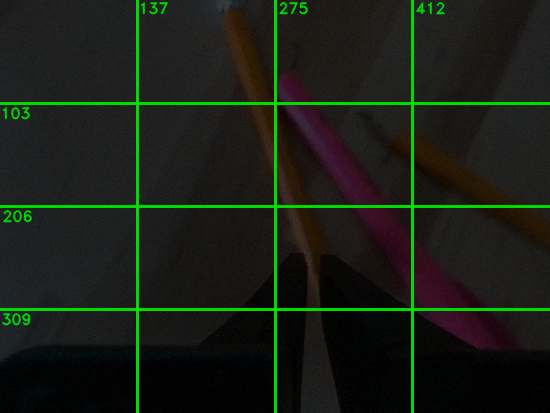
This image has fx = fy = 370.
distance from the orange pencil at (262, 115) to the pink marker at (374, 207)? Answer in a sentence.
The orange pencil at (262, 115) and the pink marker at (374, 207) sit about 1.8 inches from each other.
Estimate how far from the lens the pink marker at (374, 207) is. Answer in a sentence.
The z-distance from the camera to the pink marker at (374, 207) is 4.6 inches.
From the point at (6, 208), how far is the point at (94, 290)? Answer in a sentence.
A straight line from the point at (6, 208) to the point at (94, 290) would be 1.4 inches long.
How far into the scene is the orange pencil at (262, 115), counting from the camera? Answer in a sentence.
From where the picture was taken, the orange pencil at (262, 115) is about 4.7 inches away.
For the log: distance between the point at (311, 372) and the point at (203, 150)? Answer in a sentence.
The point at (203, 150) lies at a distance from the point at (311, 372) of about 3.1 inches.
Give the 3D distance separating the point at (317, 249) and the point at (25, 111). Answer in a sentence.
A string stretched from the point at (317, 249) to the point at (25, 111) would measure 4.0 inches.
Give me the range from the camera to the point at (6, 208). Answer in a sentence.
The camera depth at the point at (6, 208) is 4.5 inches.
